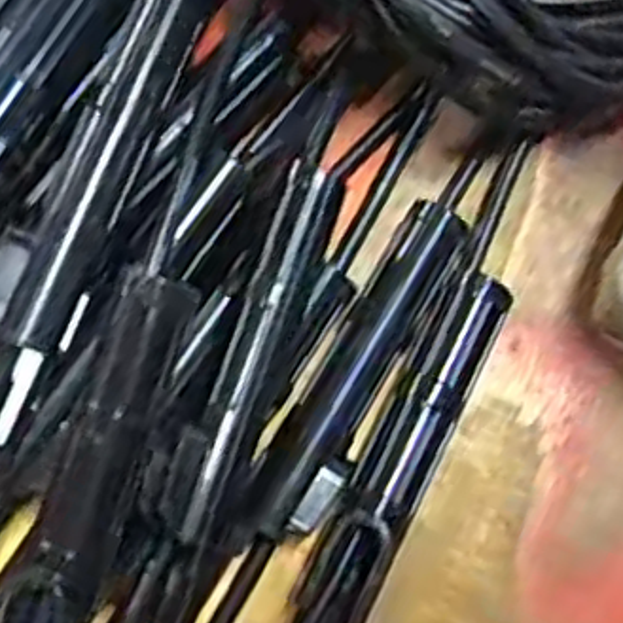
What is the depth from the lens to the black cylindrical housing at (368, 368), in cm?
47.1
